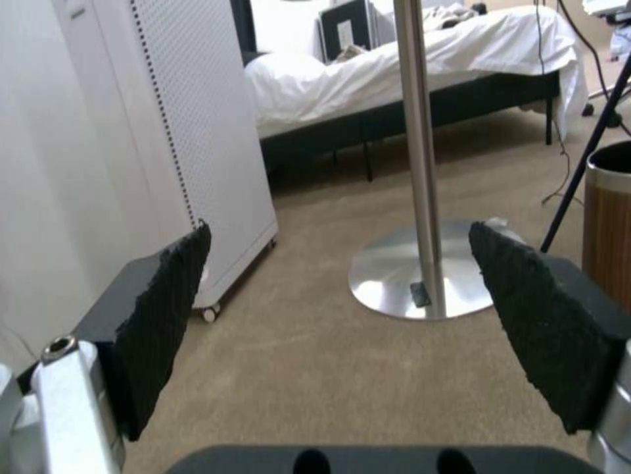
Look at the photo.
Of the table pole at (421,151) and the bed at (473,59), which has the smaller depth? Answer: Looks like the table pole.
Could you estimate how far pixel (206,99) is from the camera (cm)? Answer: I'd say 112.3 cm.
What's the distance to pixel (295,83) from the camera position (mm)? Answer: I'd say 2016 mm.
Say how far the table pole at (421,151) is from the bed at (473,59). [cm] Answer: Close to 109.1 cm.
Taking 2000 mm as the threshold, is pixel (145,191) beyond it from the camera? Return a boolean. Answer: False
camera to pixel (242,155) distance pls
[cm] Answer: The camera is 131.1 cm from pixel (242,155).
